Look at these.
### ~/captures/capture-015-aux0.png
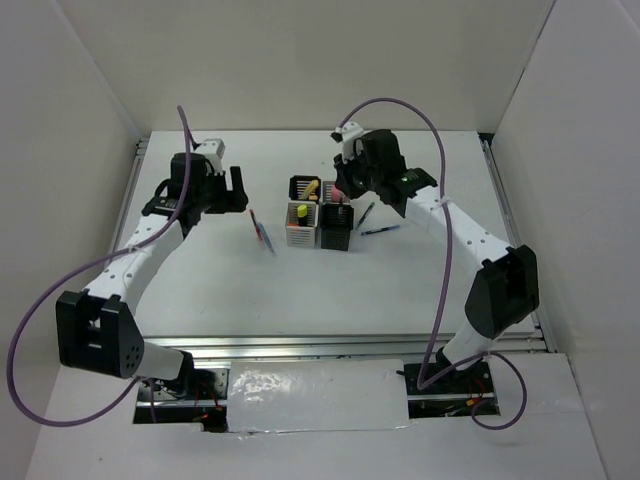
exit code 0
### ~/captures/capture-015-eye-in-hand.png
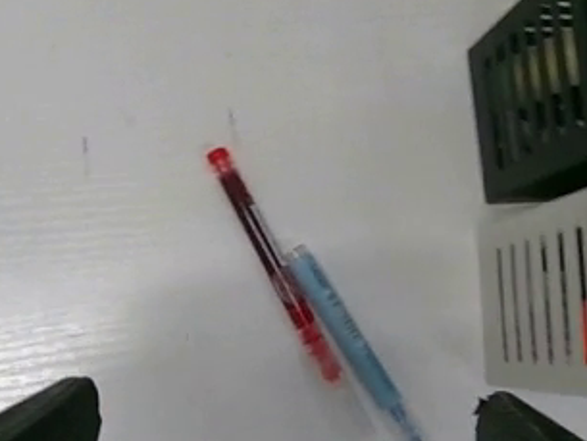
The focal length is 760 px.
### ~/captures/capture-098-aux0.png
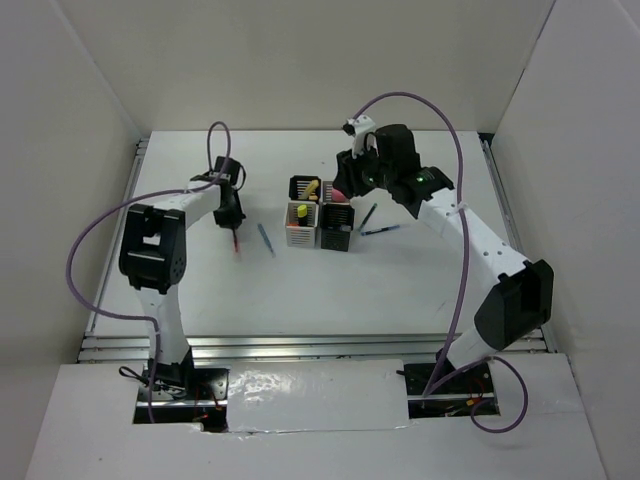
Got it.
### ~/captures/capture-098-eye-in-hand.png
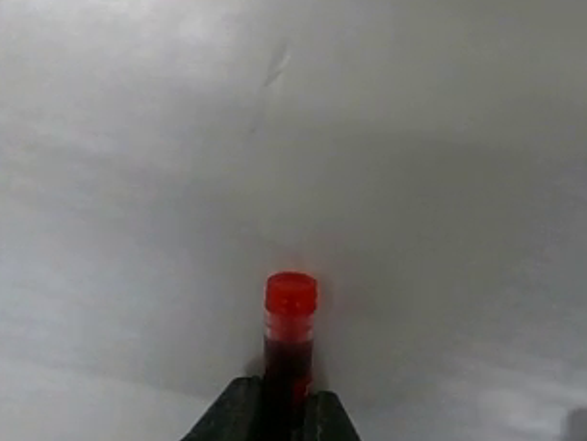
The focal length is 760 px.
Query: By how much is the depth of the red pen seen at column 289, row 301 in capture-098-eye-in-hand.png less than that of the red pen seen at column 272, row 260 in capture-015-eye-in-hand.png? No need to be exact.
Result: 0.19 m
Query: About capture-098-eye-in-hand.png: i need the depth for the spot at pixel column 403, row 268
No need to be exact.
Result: 0.14 m
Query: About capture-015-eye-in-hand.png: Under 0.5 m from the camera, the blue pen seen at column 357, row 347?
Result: Yes
